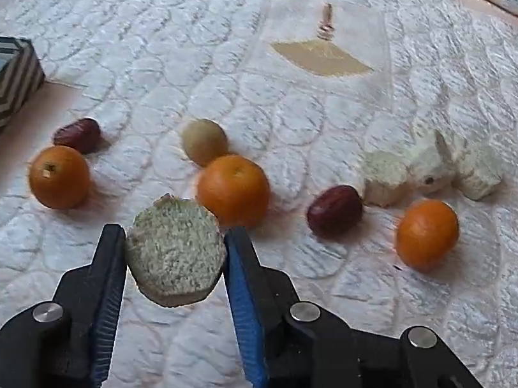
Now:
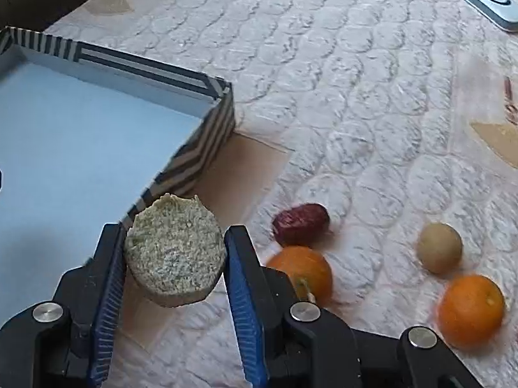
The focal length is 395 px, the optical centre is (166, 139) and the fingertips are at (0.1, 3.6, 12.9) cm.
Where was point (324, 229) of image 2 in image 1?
[95, 137]
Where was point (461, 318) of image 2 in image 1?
[209, 194]
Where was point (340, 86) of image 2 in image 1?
[143, 33]
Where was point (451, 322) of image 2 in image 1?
[205, 200]
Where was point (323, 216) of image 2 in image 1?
[93, 126]
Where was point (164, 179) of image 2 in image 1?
out of view
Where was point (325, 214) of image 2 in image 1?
[95, 125]
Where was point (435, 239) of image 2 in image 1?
[192, 132]
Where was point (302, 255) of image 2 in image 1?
[56, 150]
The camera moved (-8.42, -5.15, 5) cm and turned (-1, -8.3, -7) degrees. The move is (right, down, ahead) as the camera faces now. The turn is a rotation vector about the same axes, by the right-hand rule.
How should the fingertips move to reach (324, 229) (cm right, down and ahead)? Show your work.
In image 1: (95, 137)
Lens distortion: too large to triangulate
Estimated depth ≈ 17.6 cm
Right of the camera ≈ 7.6 cm
Down from the camera ≈ 4.3 cm
From the fingertips = (right, down, depth) − fingertips = (7.6, 4.3, 17.6) − (0.1, 3.6, 12.9) = (7.5, 0.7, 4.7) cm
Is that point where the fingertips would close? no
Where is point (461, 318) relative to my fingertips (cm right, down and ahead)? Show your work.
In image 1: (209, 194)
Lens distortion: too large to triangulate
Estimated depth ≈ 11.8 cm
Right of the camera ≈ 12.4 cm
Down from the camera ≈ 7.6 cm
From the fingertips = (right, down, depth) − fingertips = (12.4, 7.6, 11.8) − (0.1, 3.6, 12.9) = (12.3, 4.0, -1.1) cm
Is that point where the fingertips would close? no
